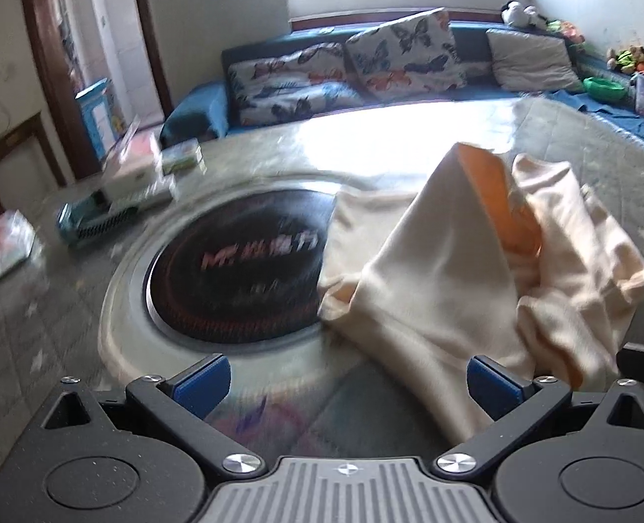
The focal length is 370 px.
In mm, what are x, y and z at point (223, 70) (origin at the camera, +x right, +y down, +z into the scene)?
(-560, -1050, 1786)

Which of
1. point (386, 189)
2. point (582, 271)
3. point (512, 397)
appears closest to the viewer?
point (512, 397)

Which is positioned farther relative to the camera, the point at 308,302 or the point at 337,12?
the point at 337,12

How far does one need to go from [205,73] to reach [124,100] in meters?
2.515

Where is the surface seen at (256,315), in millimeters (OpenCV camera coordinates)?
(-50, 41, 276)

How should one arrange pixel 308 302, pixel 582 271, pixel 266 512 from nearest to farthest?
pixel 266 512 → pixel 582 271 → pixel 308 302

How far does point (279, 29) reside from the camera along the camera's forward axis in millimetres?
1783

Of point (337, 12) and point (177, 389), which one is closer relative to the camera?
point (177, 389)

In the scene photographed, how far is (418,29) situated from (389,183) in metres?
1.784

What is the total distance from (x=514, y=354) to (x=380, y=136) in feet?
1.338

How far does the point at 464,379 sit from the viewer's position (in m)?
0.177

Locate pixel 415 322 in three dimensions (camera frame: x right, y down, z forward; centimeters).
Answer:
(5.5, 3.6, 20.9)

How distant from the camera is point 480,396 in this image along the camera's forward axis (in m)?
0.117

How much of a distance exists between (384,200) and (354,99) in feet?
4.836

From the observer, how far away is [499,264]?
213 millimetres

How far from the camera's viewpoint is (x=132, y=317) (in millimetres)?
295

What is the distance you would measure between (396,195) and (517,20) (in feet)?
7.762

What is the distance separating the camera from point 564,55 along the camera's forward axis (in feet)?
5.544

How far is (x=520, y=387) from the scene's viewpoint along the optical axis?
93mm

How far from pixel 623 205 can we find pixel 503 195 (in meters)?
0.226

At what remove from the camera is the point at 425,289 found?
0.227 m

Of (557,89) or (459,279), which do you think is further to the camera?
(557,89)

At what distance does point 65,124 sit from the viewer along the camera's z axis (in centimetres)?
186.9
